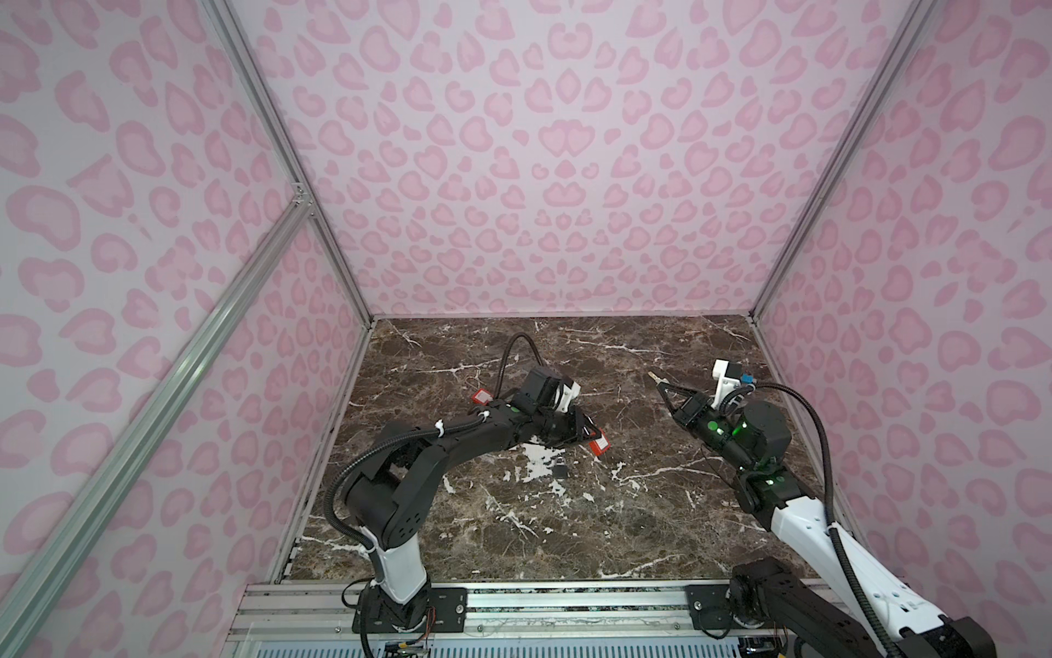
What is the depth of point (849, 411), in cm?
93.2
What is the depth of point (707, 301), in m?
1.238
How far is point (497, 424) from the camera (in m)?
0.629
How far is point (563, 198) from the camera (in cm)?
99.0
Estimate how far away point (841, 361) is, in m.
0.940
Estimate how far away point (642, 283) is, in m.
1.185
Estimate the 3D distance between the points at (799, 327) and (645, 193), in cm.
55.1
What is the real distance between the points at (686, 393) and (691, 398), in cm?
1.4
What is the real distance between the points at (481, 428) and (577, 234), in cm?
64.6
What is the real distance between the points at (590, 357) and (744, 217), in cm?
52.5
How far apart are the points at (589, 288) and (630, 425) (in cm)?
42.4
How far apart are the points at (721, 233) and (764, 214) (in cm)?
10.5
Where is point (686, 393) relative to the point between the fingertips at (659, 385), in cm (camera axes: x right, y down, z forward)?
3.4, 1.1, -4.4
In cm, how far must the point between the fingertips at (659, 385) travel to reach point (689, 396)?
6.4
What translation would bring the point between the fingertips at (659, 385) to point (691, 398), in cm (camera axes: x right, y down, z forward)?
3.8, 1.8, -5.5
